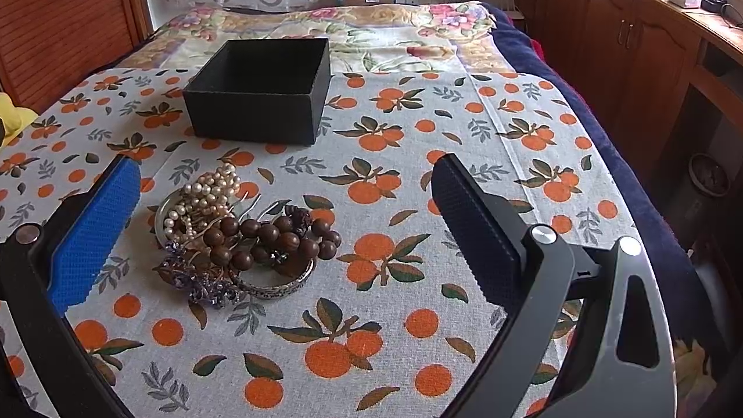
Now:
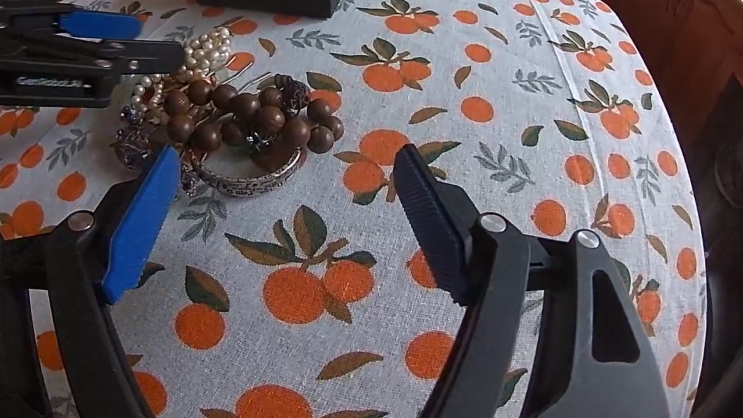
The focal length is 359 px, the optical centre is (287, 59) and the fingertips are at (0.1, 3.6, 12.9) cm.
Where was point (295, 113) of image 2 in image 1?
[303, 232]
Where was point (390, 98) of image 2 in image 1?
[372, 208]
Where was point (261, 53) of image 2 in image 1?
[262, 181]
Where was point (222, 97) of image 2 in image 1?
[249, 229]
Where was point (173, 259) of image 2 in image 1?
[232, 350]
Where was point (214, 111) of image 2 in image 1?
[240, 237]
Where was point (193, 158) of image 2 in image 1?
[233, 276]
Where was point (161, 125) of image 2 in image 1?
[200, 253]
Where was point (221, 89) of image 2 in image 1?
[247, 224]
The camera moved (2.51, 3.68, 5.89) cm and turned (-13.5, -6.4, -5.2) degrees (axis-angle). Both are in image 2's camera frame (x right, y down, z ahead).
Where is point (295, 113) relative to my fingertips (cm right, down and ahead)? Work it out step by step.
Match in image 1: (303, 232)
Lens distortion: large, but it mostly cancels out here
Without the rotation = (303, 232) rotated by (13.5, 6.4, 5.2) degrees = (330, 140)
Parallax in x = 330 − 295 = 35 px
Pixels from centre = 330 − 287 = 43 px
Depth = (focal length × move right − pixels from centre × move ahead) / parallax = (359 × 2.51 − 43 × 5.89) / 35 = (901.09 − 253.27) / 35 = 647.82 / 35 = 18.5 cm
Right of the camera = (x − centre x) × depth / focal length = (295 − 287) × 18.5 / 359 = 0.4 cm
Down from the camera = (y − centre y) × depth / focal length = (113 − 59) × 18.5 / 359 = 2.8 cm
Offset = (right, down, depth) − fingertips = (0.4, 2.8, 18.5) − (0.1, 3.6, 12.9) = (0.3, -0.8, 5.6) cm
Between the fingers? no
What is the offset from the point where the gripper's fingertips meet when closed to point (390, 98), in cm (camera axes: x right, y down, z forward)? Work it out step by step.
Match in image 1: (372, 208)
Lens distortion: too large to triangulate
Estimated depth ≈ 20.7 cm
Right of the camera ≈ 6.2 cm
Down from the camera ≈ 2.4 cm
Offset = (right, down, depth) − fingertips = (6.2, 2.4, 20.7) − (0.1, 3.6, 12.9) = (6.1, -1.2, 7.8) cm
Between the fingers? no
